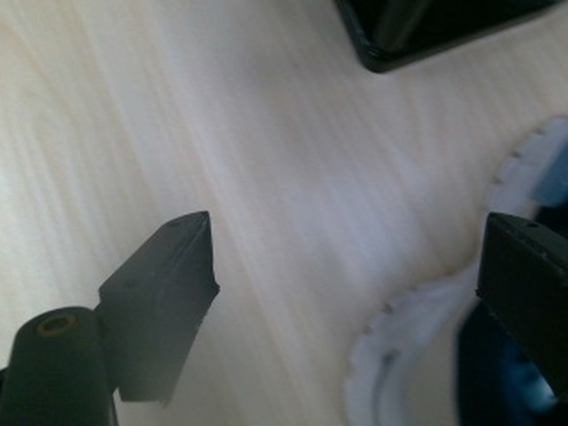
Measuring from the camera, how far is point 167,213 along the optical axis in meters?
0.192

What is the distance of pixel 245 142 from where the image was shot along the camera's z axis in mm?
197

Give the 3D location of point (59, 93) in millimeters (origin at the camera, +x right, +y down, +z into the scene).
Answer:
(-110, -59, 198)

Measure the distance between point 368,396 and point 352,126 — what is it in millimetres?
133

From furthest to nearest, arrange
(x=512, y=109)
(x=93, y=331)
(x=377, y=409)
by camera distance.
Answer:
(x=512, y=109) → (x=377, y=409) → (x=93, y=331)

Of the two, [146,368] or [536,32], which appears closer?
[146,368]

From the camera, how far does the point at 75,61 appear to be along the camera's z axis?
0.200 metres

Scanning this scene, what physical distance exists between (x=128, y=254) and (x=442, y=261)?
0.155 metres

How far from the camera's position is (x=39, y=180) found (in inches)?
7.57

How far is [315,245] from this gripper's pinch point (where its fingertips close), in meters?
0.081

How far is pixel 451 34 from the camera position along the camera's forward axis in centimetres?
19.0

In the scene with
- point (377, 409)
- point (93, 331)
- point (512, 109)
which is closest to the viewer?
point (93, 331)

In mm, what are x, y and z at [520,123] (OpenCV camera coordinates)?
(129, -49, 200)

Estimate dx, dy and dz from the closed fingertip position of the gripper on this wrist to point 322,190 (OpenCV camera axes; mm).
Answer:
(3, -18, 83)

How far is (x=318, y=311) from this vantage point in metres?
0.188

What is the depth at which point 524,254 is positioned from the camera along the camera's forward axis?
74 millimetres

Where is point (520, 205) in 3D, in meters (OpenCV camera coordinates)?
(0.111, -0.004, 0.172)

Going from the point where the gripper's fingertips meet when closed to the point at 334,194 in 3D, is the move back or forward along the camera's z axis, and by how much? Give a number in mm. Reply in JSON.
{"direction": "forward", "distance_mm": 83}

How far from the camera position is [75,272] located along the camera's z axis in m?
0.187

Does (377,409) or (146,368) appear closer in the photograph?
(146,368)

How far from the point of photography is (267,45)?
20.2cm

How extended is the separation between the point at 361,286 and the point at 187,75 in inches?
5.45

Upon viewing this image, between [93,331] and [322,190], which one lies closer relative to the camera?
[93,331]

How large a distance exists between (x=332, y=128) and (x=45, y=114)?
0.465ft

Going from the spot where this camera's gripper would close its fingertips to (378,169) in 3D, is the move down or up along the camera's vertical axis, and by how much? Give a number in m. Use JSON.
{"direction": "up", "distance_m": 0.029}

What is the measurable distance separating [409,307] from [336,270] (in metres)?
0.040

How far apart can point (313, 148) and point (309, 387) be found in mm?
118
